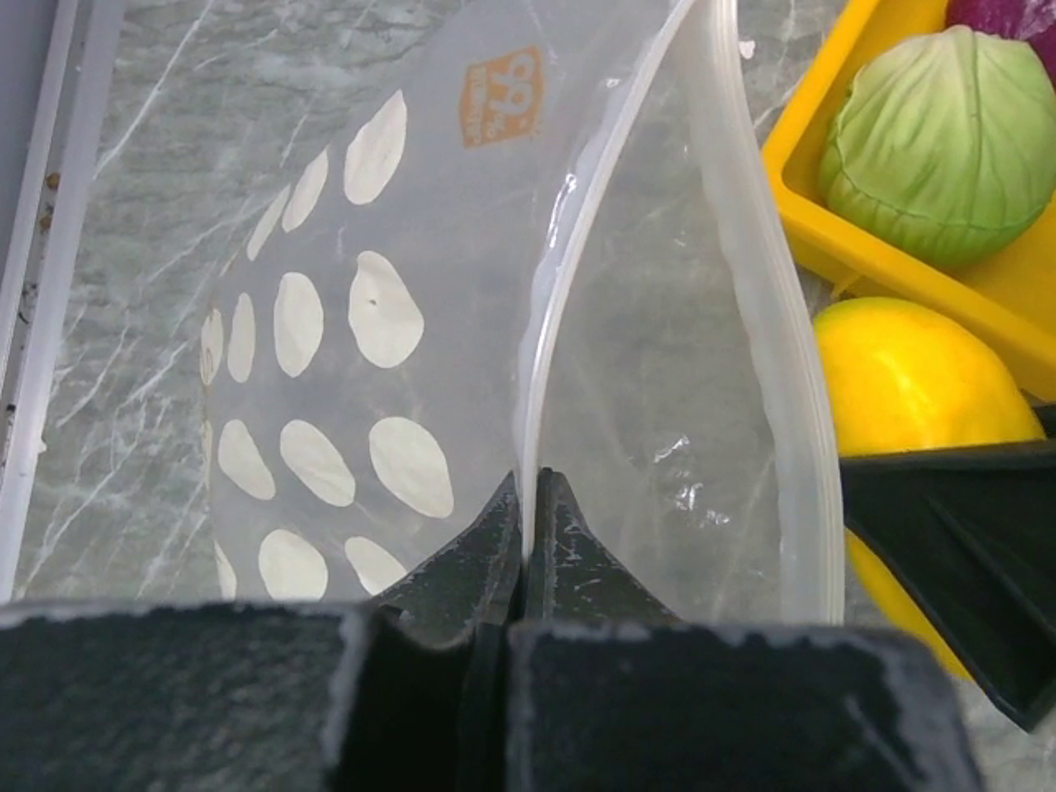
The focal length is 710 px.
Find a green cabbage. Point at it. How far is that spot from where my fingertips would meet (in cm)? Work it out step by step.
Where the fingertips would meet: at (541, 484), depth ≈ 14.9 cm
Green cabbage: at (949, 144), depth ≈ 27.2 cm
Ahead = object depth - fingertip depth = 27.2 - 14.9 = 12.3 cm
Right of the fingertips ≈ 15.2 cm
Down from the fingertips ≈ -11.6 cm
Total distance = sqrt(ahead^2 + right^2 + down^2) = sqrt(12.3^2 + 15.2^2 + (-11.6)^2) = 22.7 cm
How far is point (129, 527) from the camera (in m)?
0.323
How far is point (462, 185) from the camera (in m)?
0.160
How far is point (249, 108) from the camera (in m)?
0.357
